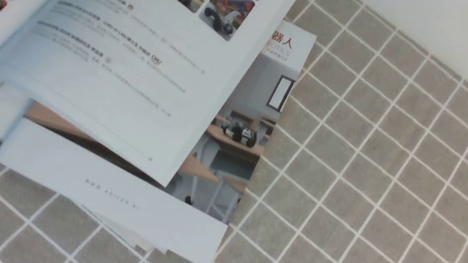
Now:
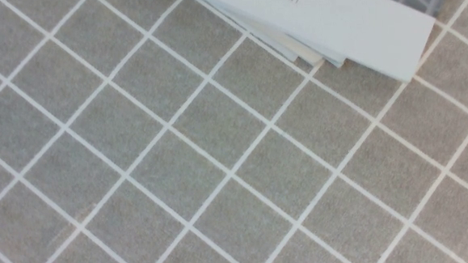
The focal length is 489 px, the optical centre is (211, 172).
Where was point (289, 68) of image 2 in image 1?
[130, 252]
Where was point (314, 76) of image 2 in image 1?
[147, 259]
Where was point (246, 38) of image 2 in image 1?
[102, 228]
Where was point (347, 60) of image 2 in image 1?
[168, 250]
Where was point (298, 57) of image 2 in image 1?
[137, 245]
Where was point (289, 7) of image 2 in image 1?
[133, 211]
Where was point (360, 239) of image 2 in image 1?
out of view
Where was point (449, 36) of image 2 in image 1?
[237, 236]
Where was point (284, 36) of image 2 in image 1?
[128, 230]
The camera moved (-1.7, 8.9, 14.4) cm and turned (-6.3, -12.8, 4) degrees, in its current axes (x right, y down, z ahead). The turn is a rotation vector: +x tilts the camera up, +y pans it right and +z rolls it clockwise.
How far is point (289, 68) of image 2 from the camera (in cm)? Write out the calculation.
Same point in image 1: (130, 252)
Lens distortion: small
Corrected for the turn = (130, 252) rotated by (6.3, 12.8, -4) degrees = (244, 198)
Parallax in y = 198 - 68 = 130 px
Pixels from centre = 198 - 172 = 26 px
Depth = (focal length * move down - pixels from centre * move ahead) / parallax = (489 * 8.9 - 26 * 14.4) / 130 = (4352.1 - 374.4) / 130 = 3977.7 / 130 = 30.6 cm
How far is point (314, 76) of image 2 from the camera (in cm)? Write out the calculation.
Same point in image 1: (147, 259)
Lens distortion: small
Corrected for the turn = (147, 259) rotated by (6.3, 12.8, -4) degrees = (261, 204)
Parallax in y = 204 - 76 = 128 px
Pixels from centre = 204 - 172 = 32 px
Depth = (focal length * move down - pixels from centre * move ahead) / parallax = (489 * 8.9 - 32 * 14.4) / 128 = (4352.1 - 460.8) / 128 = 3891.3 / 128 = 30.4 cm
